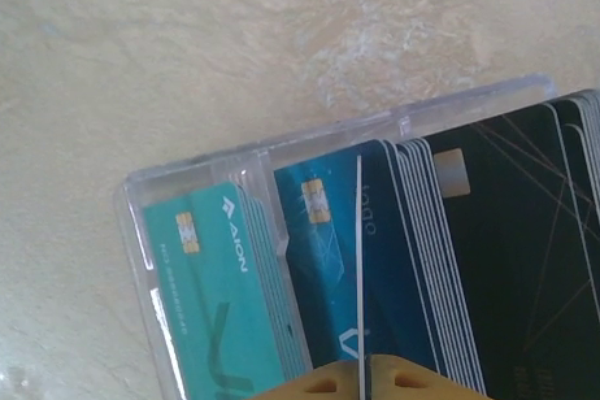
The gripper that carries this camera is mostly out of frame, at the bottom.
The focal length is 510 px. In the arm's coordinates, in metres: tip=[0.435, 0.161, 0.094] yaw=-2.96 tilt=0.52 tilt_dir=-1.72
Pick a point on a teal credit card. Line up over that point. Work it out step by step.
Teal credit card: at (213, 288)
Spot straight below the gripper: (345, 340)
Error right in the image ≈ -0.033 m
Error up in the image ≈ 0.011 m
Image right, in the arm's axes = (cos(yaw), sin(yaw)) = (cos(-2.96), sin(-2.96)) = (-0.984, -0.181)
Image up, in the arm's axes = (-sin(yaw), cos(yaw)) = (0.181, -0.984)
Move = error right × image right + error up × image up = -0.033 × (-0.984, -0.181) + 0.011 × (0.181, -0.984) = (0.034, -0.005) m
Goal = tip + move = (0.435, 0.161) + (0.034, -0.005) = (0.469, 0.156) m
Length of the move = √(0.034² + (-0.005)²) = 0.034 m
Already lined up (within 0.02 m)? 0.034 ≥ 0.02, so no
